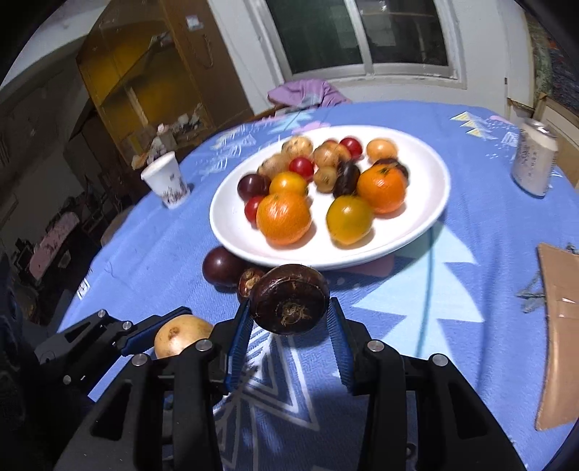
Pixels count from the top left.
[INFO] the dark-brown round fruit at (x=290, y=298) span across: 4 centimeters
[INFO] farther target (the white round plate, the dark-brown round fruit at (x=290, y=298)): the white round plate
